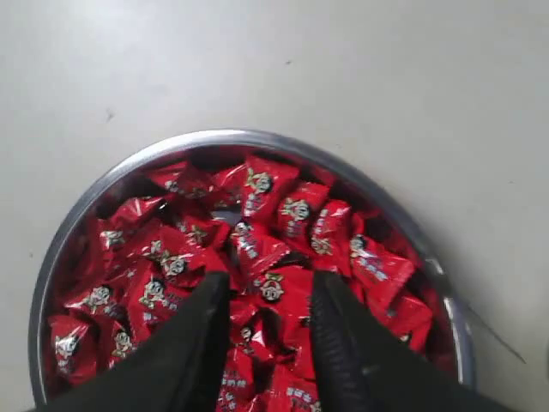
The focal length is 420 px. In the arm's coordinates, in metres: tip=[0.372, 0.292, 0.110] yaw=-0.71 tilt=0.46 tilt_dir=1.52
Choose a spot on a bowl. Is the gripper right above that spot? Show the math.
Bowl: at (210, 149)
Going straight down, the gripper lands at: (326, 249)
Error right in the picture ≈ -0.061 m
Error up in the picture ≈ 0.052 m
Picture right, in the arm's axes = (cos(yaw), sin(yaw)) = (cos(-0.71), sin(-0.71)) = (0.758, -0.652)
Picture up, in the arm's axes = (-sin(yaw), cos(yaw)) = (0.652, 0.758)
Move = error right * picture right + error up * picture up = -0.061 * (0.758, -0.652) + 0.052 * (0.652, 0.758) = (-0.012, 0.079) m
Goal = tip + move = (0.372, 0.292) + (-0.012, 0.079) = (0.360, 0.371) m
Distance to move = sqrt((-0.012)^2 + 0.079^2) = 0.080 m
Lined up (within 0.02 m)? 0.080 >= 0.02, so no
